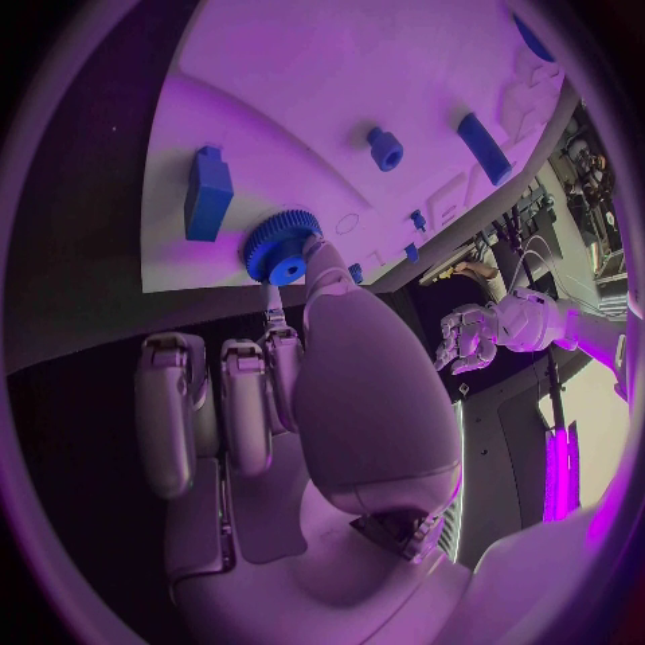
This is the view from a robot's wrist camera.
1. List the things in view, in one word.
Parts
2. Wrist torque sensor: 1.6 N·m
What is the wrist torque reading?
The wrist torque reading is 1.6 N·m.
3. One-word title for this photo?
Robotics
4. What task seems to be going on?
Grasping a blue gear
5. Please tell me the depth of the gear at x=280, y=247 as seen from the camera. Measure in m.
About 0.110 metres
